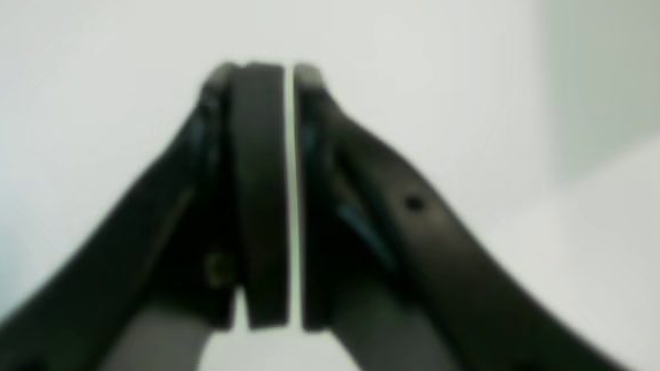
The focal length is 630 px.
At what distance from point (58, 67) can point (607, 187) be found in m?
0.211

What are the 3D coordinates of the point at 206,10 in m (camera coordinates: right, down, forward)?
(-0.049, -0.069, 0.244)

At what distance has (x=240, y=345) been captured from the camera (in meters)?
0.208

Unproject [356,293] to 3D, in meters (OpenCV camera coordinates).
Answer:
(0.004, 0.015, 0.091)

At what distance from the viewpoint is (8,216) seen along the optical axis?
0.209m

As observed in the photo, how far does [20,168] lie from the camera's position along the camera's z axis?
214 millimetres

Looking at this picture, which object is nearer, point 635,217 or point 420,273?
point 420,273

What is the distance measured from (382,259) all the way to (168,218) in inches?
1.09

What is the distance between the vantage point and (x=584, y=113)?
0.831 feet

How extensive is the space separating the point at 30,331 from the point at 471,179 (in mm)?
195

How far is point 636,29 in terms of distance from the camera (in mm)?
270

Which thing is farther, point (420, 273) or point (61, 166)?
point (61, 166)

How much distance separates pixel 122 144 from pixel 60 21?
0.189 feet

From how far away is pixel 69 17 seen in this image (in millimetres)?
235

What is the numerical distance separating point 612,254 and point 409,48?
0.106 m

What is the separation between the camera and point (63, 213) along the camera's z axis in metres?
0.212

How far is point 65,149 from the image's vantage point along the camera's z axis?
0.718ft

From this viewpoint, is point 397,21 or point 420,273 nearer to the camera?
point 420,273

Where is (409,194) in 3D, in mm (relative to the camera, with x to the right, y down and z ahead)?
(10, 1, 86)

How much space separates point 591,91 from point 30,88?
21.6 cm

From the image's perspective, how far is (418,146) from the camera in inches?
9.42
